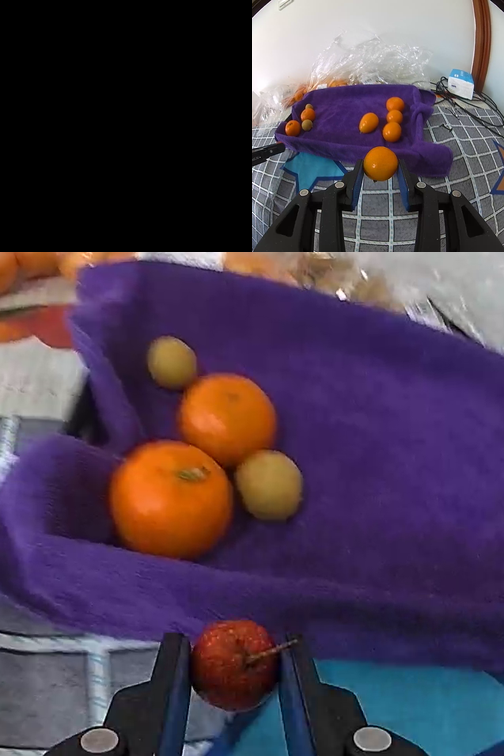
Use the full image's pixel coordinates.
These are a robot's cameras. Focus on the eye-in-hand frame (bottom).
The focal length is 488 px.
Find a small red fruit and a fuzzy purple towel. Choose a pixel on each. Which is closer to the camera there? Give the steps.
Small red fruit: at (233, 665), depth ~ 11.6 cm
Fuzzy purple towel: at (399, 448), depth ~ 24.6 cm
Compare the depths: 11.6 < 24.6
Closer to the camera: small red fruit
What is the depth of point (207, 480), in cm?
16.1
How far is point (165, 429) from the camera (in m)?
0.212
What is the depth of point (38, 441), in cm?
15.5
